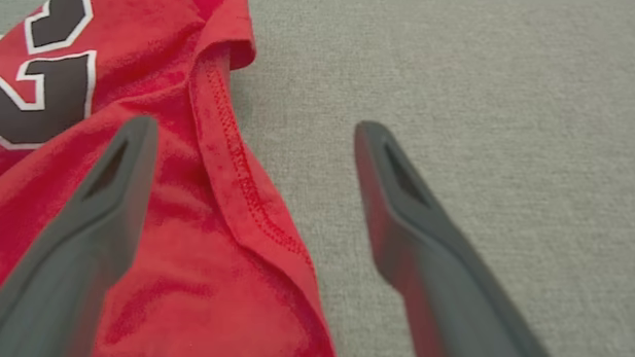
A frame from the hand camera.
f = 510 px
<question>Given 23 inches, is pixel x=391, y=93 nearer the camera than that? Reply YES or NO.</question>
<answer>YES</answer>
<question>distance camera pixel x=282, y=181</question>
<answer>Pixel x=282, y=181 sits about 22.0 centimeters away.</answer>
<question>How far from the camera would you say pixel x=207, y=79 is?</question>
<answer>Pixel x=207, y=79 sits about 19.2 centimeters away.</answer>
